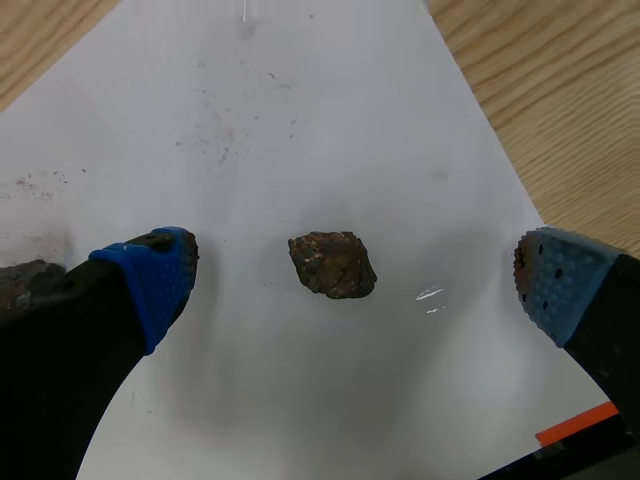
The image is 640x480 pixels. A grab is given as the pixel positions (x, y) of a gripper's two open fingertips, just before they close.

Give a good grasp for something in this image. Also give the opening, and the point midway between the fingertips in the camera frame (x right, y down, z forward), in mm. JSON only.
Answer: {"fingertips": [[316, 305], [348, 199]], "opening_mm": 36, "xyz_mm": [3, 2, 121]}

